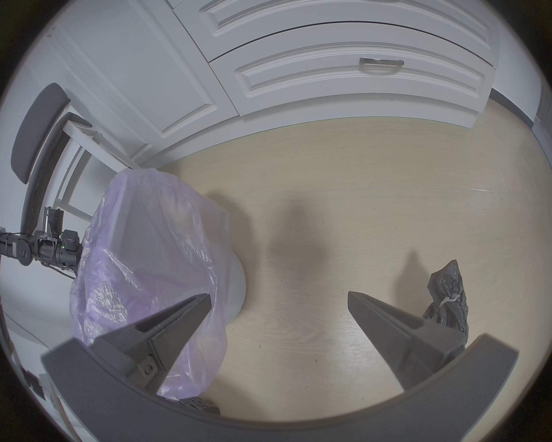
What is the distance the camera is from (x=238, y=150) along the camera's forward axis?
0.454 m

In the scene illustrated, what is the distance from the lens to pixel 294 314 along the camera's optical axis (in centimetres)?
23.0

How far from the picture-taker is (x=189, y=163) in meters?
0.550

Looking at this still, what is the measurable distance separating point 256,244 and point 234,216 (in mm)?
98

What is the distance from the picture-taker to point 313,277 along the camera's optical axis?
0.801 ft

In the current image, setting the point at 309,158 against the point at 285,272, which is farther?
the point at 309,158

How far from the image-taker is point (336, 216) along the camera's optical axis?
0.889 feet

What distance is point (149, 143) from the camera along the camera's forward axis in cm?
48.8

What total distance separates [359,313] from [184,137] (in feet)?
2.226

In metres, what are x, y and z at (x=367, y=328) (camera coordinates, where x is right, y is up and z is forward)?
(0.053, -0.061, 0.066)

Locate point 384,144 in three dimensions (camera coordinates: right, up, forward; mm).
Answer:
(266, 187, 291)

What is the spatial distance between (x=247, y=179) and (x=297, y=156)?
14.4 centimetres

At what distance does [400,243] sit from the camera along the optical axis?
0.211m

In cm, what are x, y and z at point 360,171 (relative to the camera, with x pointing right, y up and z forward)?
(18.4, 10.9, 28.8)

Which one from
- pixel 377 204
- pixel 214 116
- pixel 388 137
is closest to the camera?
pixel 377 204

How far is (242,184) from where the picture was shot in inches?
15.14

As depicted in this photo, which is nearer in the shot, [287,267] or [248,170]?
[287,267]

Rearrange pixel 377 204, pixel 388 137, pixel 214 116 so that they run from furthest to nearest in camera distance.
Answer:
pixel 214 116 → pixel 388 137 → pixel 377 204

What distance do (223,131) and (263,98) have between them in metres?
0.197

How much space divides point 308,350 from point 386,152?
1.435ft

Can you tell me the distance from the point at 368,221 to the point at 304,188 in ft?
0.487

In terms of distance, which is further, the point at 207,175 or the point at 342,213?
the point at 207,175

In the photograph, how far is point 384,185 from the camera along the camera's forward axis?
0.847 feet
